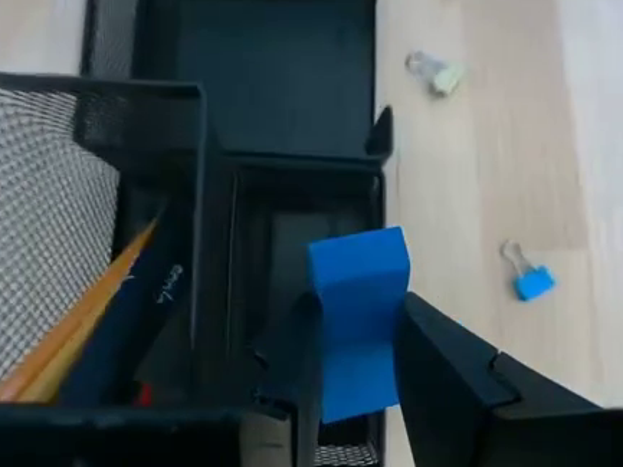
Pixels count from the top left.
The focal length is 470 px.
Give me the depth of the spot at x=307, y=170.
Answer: 168 millimeters
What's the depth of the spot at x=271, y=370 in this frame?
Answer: 67 millimeters
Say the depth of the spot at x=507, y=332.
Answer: 196 millimeters
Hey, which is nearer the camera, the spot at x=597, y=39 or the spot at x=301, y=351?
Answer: the spot at x=301, y=351
